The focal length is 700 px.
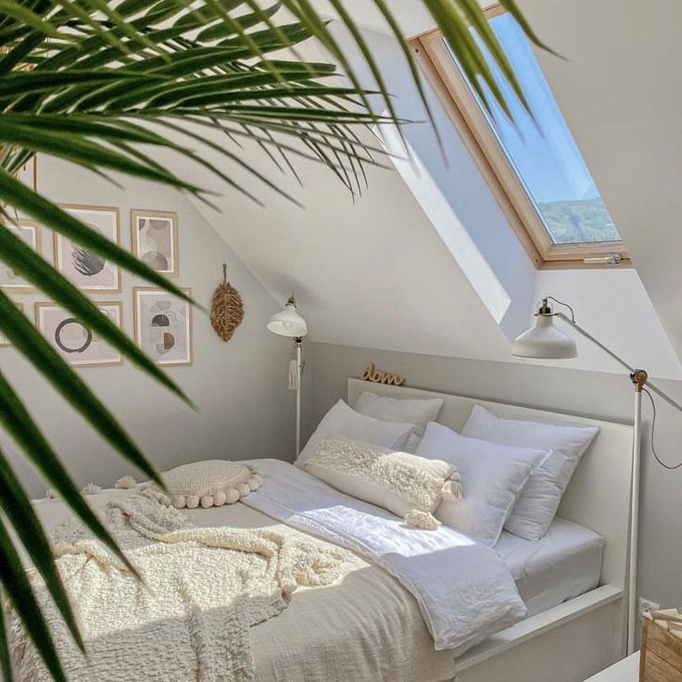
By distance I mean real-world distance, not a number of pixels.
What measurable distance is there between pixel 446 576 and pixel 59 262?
276cm

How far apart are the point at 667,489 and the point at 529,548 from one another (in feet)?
1.95

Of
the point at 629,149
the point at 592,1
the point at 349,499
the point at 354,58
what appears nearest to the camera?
the point at 592,1

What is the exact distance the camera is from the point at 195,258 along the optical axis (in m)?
4.35

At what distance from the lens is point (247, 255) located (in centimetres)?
442

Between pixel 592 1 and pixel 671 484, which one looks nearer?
pixel 592 1

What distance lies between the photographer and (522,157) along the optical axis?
2900 mm

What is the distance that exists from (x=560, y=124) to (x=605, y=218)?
428 millimetres

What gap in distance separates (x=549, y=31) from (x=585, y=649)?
2.29 meters

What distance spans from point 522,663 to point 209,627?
1.22 m

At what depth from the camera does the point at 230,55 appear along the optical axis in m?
0.47

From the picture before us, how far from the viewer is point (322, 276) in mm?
4016

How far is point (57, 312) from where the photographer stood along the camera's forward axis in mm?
3926

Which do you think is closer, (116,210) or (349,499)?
(349,499)

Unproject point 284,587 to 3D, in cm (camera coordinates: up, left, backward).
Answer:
(-81, 19, -228)

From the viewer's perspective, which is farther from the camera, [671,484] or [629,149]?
[671,484]

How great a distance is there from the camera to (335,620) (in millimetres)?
2168

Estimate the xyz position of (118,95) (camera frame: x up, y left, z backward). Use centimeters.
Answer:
(16, 14, -45)

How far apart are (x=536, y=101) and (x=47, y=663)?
2.73m

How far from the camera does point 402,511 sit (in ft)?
9.78

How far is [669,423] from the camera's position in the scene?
2.75 metres

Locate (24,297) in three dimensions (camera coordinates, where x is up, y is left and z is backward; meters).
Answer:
(0.24, 1.74, -3.84)

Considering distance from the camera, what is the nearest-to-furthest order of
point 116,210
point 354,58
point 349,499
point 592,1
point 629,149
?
1. point 592,1
2. point 629,149
3. point 354,58
4. point 349,499
5. point 116,210
